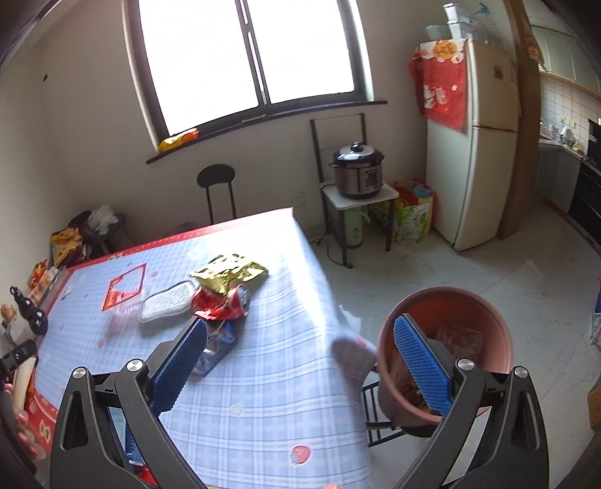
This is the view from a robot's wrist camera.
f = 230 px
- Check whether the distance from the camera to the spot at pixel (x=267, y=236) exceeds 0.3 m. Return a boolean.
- True
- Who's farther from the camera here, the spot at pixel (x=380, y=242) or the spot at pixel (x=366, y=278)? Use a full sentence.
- Comparing how far the spot at pixel (x=380, y=242) and the spot at pixel (x=366, y=278) are from the camera, the farther is the spot at pixel (x=380, y=242).
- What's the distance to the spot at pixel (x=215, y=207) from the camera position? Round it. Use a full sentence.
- Seen from the camera, the spot at pixel (x=215, y=207) lies at a depth of 1.5 m.
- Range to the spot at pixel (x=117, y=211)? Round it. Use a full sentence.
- Along the camera's viewing axis, the spot at pixel (x=117, y=211) is 1.3 m out.
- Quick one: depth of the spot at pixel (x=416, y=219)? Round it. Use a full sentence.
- In this image, the depth of the spot at pixel (x=416, y=219) is roughly 1.4 m.
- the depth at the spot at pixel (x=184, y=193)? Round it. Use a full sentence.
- From where the picture was taken, the spot at pixel (x=184, y=193) is about 1.4 m away.
